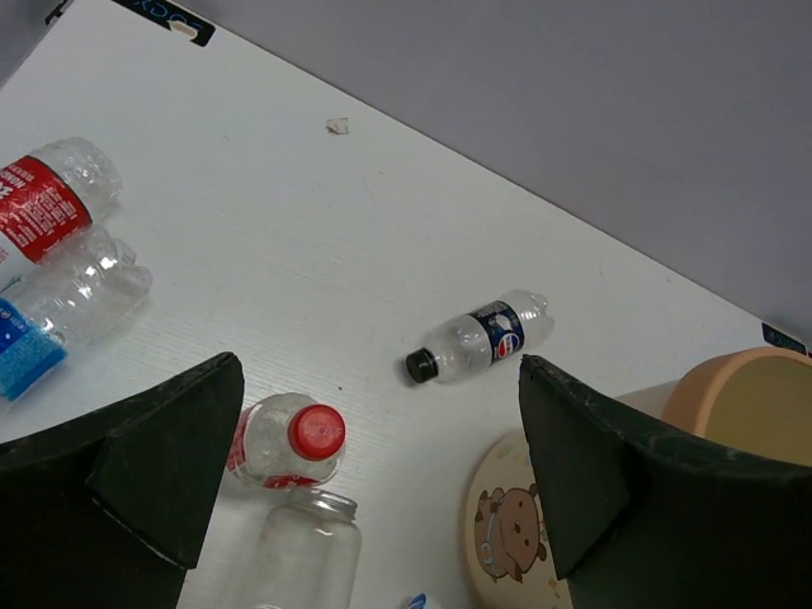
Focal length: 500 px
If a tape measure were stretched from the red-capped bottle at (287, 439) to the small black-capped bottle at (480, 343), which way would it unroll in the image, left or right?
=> right
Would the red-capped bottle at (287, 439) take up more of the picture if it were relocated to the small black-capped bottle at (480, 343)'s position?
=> no
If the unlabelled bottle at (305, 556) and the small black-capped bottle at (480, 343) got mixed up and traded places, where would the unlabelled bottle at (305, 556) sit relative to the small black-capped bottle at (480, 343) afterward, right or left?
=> right
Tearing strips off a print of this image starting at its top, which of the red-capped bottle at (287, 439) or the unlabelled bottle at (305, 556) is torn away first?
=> the red-capped bottle
